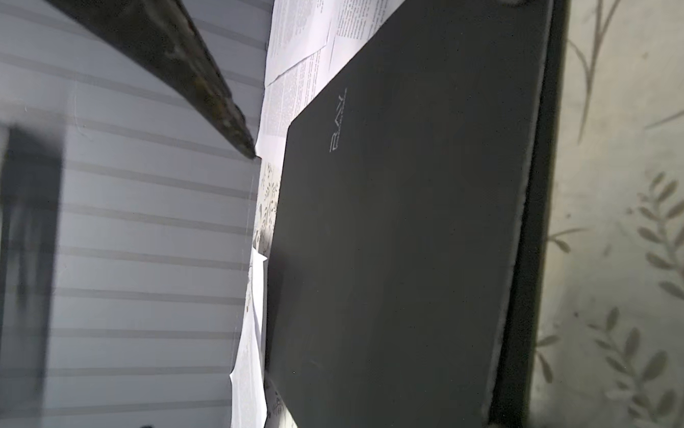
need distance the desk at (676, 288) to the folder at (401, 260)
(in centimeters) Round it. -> About 9 cm, straight-line.
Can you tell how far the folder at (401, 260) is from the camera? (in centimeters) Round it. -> About 15 cm.
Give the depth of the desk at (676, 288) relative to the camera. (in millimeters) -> Depth: 81 mm.
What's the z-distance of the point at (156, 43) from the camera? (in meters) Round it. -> Around 0.07 m.
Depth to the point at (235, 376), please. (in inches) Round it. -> I'd say 21 in.
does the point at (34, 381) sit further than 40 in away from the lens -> nope
